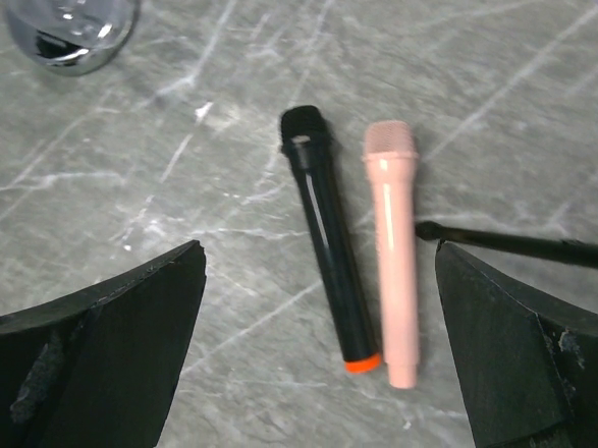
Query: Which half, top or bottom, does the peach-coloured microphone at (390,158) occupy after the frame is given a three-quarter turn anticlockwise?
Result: bottom
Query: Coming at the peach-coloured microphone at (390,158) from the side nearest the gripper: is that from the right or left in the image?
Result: left
